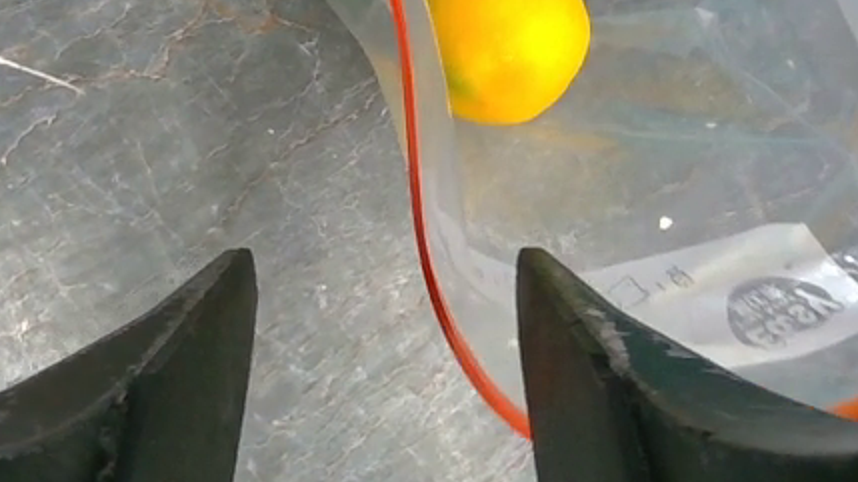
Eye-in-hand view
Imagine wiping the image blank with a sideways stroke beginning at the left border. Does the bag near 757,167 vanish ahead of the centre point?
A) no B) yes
A)
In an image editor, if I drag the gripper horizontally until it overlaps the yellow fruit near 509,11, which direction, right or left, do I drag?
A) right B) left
A)
